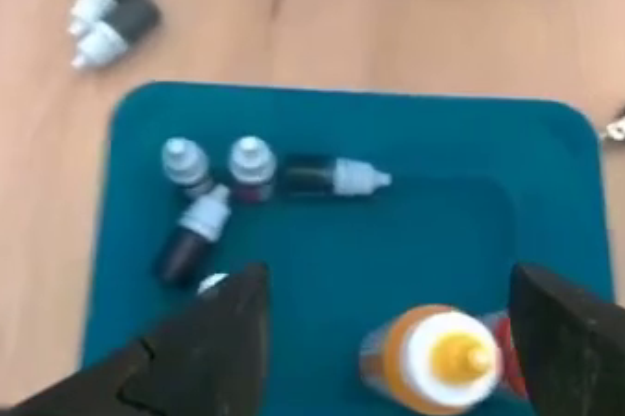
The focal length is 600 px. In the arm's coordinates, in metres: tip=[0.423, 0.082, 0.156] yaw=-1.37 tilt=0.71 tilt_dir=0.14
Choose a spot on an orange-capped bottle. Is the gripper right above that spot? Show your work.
Orange-capped bottle: pixel (429, 359)
Spot straight below the gripper: (339, 379)
Error right in the picture ≈ 0.019 m
Error up in the picture ≈ -0.002 m
Picture right, in the arm's axes = (cos(yaw), sin(yaw)) = (cos(-1.37), sin(-1.37)) = (0.199, -0.980)
Picture up, in the arm's axes = (-sin(yaw), cos(yaw)) = (0.980, 0.199)
Move = error right · picture right + error up · picture up = 0.019 · (0.199, -0.980) + (-0.002) · (0.980, 0.199) = (0.002, -0.019) m
New position = tip + move = (0.423, 0.082) + (0.002, -0.019) = (0.425, 0.063) m
Length of the move = √(0.002² + (-0.019)²) = 0.019 m
Lined up (within 0.02 m)? 0.019 < 0.02, so yes
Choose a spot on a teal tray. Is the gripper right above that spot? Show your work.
Teal tray: pixel (352, 274)
Spot straight below the gripper: (339, 379)
Error right in the picture ≈ 0.005 m
Error up in the picture ≈ 0.046 m
Picture right, in the arm's axes = (cos(yaw), sin(yaw)) = (cos(-1.37), sin(-1.37)) = (0.199, -0.980)
Picture up, in the arm's axes = (-sin(yaw), cos(yaw)) = (0.980, 0.199)
Move = error right · picture right + error up · picture up = 0.005 · (0.199, -0.980) + 0.046 · (0.980, 0.199) = (0.046, 0.004) m
New position = tip + move = (0.423, 0.082) + (0.046, 0.004) = (0.469, 0.086) m
Length of the move = √(0.046² + 0.004²) = 0.046 m
Lined up (within 0.02 m)? 0.046 ≥ 0.02, so no
